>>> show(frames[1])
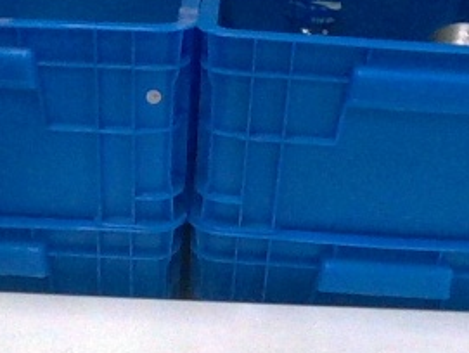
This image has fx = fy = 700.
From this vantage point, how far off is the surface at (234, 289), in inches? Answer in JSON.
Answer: {"result_in": 22.7}
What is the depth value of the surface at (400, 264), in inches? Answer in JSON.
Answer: {"result_in": 22.0}
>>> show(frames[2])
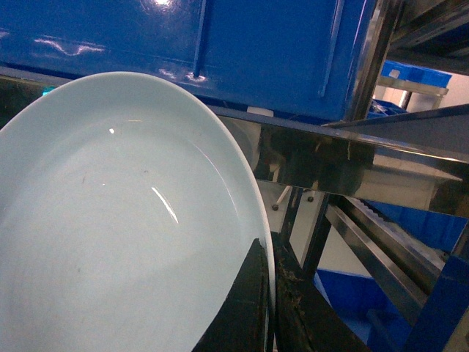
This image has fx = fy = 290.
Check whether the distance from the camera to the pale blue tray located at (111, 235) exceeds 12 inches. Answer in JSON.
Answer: {"result": false}
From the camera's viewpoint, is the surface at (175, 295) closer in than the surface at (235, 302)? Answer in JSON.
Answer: {"result": false}
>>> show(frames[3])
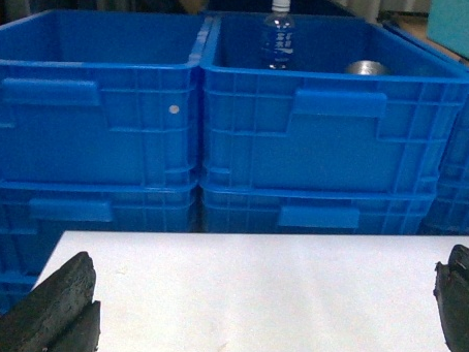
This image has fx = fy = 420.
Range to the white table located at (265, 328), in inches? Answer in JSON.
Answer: {"result_in": 16.2}
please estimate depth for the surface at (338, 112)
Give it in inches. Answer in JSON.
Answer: {"result_in": 18.5}
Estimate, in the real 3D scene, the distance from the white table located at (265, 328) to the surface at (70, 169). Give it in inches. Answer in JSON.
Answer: {"result_in": 11.8}
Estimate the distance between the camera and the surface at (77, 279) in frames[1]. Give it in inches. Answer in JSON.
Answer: {"result_in": 22.0}
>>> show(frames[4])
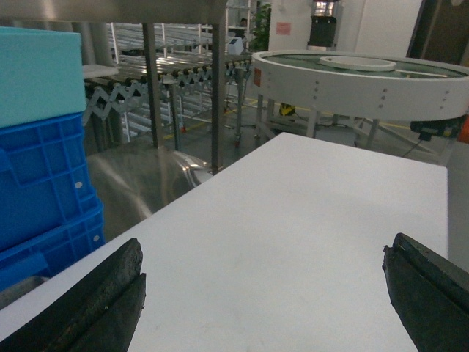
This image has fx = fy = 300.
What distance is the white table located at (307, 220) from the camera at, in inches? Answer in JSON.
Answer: {"result_in": 22.4}
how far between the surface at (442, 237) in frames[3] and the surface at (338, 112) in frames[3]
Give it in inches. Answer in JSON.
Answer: {"result_in": 9.4}
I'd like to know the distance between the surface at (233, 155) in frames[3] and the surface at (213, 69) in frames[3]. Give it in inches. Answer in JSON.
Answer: {"result_in": 4.3}
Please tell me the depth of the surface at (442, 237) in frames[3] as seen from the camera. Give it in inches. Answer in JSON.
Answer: {"result_in": 21.8}
